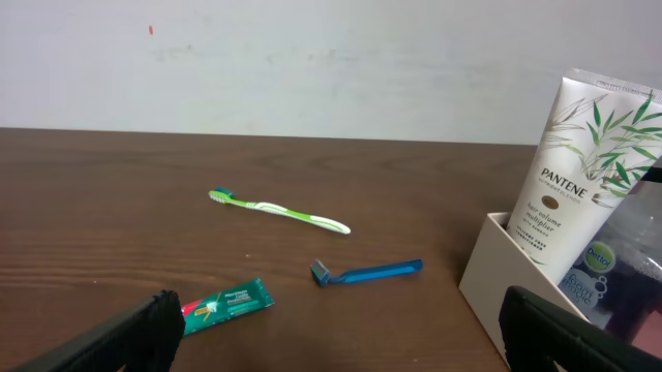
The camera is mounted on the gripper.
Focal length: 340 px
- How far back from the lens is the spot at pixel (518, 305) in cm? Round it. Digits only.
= 9
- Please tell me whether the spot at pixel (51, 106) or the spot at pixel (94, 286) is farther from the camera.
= spot at pixel (51, 106)
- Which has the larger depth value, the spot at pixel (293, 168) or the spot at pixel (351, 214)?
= spot at pixel (293, 168)
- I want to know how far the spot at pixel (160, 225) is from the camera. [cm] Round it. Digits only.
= 38
